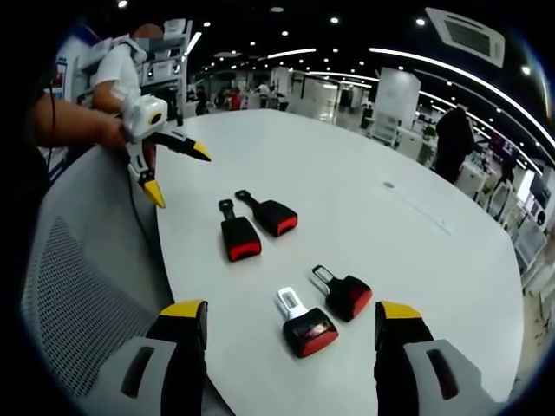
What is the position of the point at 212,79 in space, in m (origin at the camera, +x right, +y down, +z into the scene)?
(-2.367, -4.558, 4.639)

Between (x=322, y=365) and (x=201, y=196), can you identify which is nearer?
(x=322, y=365)

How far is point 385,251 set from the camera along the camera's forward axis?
310 millimetres

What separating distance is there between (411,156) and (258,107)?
428.2 cm

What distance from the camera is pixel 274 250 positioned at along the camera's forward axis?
0.971 feet

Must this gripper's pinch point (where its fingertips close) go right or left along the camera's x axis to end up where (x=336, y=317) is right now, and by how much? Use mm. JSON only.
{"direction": "right", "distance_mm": 66}

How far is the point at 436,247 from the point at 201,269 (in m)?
0.498

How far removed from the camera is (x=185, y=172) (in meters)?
0.484

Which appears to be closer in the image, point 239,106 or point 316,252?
point 316,252

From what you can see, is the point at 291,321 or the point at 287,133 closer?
the point at 291,321

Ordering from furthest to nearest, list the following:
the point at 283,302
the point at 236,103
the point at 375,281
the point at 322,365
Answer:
the point at 236,103, the point at 375,281, the point at 283,302, the point at 322,365

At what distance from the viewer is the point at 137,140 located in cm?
21.3

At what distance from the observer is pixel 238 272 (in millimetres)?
255

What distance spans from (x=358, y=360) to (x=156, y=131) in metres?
0.469

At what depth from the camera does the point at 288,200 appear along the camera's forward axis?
407 mm

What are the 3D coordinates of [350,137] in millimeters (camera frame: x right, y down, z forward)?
(415, -475, 1011)

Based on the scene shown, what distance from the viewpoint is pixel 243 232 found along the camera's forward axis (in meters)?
0.275

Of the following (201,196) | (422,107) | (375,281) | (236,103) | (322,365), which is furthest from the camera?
(236,103)

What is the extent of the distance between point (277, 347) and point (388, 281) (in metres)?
0.206

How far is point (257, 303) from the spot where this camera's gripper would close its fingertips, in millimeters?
117

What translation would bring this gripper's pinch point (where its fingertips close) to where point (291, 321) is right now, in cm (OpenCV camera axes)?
(0.6, 5.9, 5.7)

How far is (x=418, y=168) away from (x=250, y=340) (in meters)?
1.043

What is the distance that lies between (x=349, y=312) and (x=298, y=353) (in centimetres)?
8.1

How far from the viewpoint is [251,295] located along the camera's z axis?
0.752ft

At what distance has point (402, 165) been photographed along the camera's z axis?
741 millimetres

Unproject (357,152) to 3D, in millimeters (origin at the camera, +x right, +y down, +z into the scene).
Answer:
(348, -293, 779)

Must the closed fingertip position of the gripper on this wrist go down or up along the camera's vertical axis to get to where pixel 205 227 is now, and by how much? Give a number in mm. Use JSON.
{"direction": "up", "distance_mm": 38}
